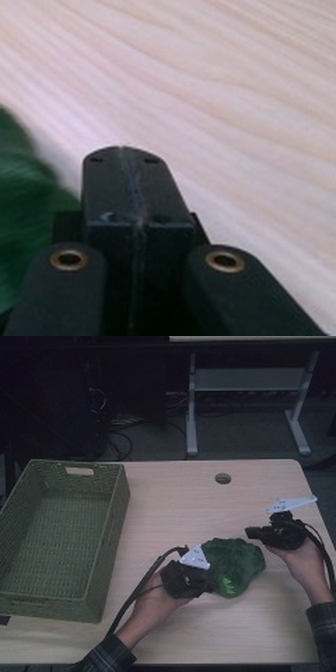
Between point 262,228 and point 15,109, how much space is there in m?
0.12

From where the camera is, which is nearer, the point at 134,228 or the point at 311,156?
the point at 134,228

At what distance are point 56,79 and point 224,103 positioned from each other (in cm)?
7.8

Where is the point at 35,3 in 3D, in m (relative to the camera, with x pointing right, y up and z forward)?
(-0.071, 0.090, 0.239)

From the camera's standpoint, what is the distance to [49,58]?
0.22 meters

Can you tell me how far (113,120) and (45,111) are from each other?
0.103 feet

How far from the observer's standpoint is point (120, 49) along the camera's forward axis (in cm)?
22.5

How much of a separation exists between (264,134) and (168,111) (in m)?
0.04

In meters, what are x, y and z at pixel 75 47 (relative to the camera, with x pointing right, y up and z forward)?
(-0.046, 0.060, 0.224)

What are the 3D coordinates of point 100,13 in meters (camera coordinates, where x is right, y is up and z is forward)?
(-0.035, 0.081, 0.237)

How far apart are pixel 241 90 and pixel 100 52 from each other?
0.07 meters

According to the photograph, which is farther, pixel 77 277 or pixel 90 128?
pixel 90 128

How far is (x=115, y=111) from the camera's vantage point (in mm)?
206

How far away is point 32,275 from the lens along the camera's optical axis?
6.5 cm

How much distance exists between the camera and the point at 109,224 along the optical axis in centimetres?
7.6

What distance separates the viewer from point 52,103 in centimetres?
20.6

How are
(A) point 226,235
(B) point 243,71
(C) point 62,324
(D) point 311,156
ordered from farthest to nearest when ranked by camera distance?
(B) point 243,71 > (D) point 311,156 > (A) point 226,235 > (C) point 62,324

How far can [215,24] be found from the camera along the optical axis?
0.779ft

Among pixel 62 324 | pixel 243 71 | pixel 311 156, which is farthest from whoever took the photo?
pixel 243 71

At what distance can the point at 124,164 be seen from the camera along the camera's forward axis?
0.336ft

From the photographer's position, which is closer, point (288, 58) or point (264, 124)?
point (264, 124)

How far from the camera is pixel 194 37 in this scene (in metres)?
0.23
